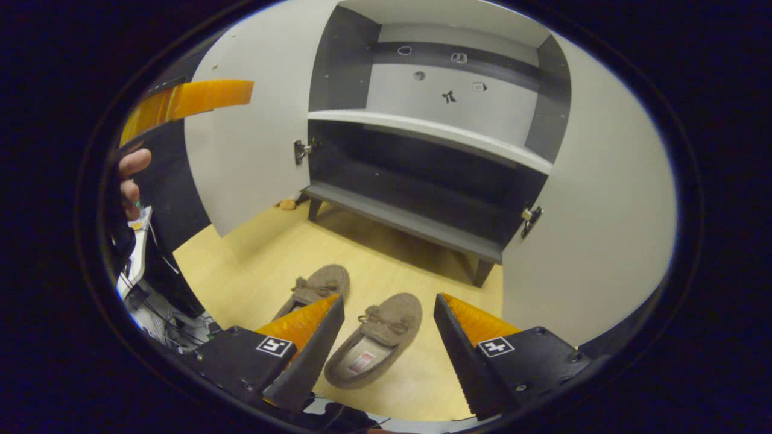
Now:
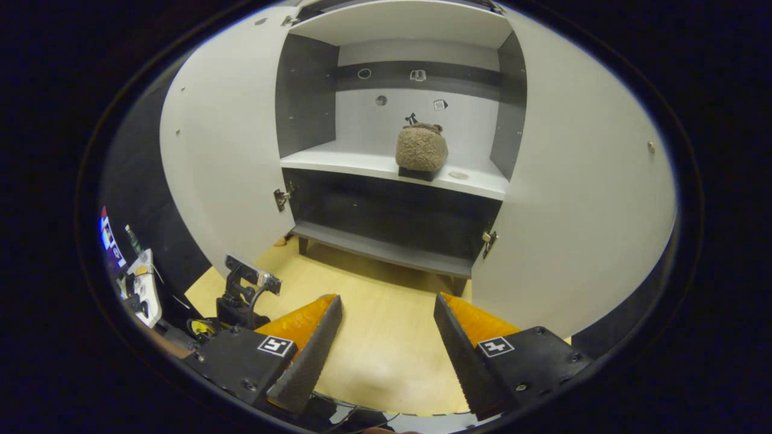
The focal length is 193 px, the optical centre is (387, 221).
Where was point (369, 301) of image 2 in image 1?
[379, 280]
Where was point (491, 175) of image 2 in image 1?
[532, 154]
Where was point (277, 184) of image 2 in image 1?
[299, 134]
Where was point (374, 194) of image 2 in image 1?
[399, 168]
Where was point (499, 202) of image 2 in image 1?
[544, 177]
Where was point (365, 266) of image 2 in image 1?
[379, 241]
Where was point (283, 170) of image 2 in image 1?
[309, 122]
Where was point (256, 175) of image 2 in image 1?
[278, 122]
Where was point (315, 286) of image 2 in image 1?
[320, 256]
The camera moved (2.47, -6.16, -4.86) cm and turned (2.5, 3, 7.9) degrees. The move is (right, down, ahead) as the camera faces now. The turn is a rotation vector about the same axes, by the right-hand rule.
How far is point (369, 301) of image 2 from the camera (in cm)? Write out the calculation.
Match in image 1: (379, 280)
Lens distortion: too large to triangulate
Depth by eye ≈ 41.7 cm
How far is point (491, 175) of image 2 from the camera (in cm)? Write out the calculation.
Match in image 1: (532, 154)
Lens distortion: too large to triangulate
Depth by eye ≈ 32.6 cm
